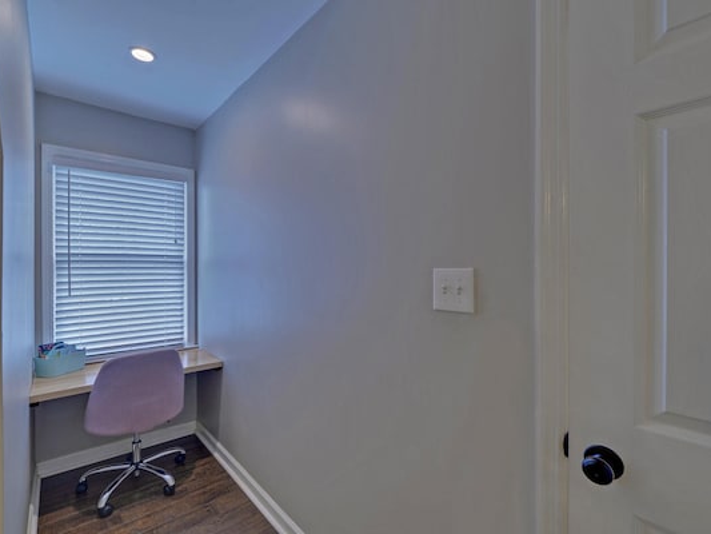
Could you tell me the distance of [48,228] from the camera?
2.17 meters

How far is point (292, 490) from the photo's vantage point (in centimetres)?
167

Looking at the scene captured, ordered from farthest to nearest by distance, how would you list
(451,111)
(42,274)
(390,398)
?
(42,274) → (390,398) → (451,111)

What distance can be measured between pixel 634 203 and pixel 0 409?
1.48 meters

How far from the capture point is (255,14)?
153 centimetres

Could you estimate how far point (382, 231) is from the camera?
1.24 meters

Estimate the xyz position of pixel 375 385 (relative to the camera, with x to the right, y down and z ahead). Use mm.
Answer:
(72, 446, 1265)

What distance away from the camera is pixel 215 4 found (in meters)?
1.46

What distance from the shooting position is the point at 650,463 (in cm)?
70

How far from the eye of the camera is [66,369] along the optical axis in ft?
6.83

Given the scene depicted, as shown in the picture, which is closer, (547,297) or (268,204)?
(547,297)

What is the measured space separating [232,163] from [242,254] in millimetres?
654

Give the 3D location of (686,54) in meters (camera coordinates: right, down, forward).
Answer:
(0.61, -0.39, 0.66)

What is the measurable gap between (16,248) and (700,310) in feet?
6.06

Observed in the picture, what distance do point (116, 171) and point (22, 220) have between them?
53.5 inches

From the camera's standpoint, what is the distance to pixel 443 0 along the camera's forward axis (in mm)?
1038

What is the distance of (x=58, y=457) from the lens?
2176 mm

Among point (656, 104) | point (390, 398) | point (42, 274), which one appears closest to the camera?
point (656, 104)

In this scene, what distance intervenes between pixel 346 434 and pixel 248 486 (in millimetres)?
1098

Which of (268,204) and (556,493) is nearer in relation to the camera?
(556,493)

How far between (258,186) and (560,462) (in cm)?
185

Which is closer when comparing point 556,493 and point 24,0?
point 556,493

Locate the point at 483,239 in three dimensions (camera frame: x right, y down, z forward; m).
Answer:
(0.35, -0.08, 0.96)
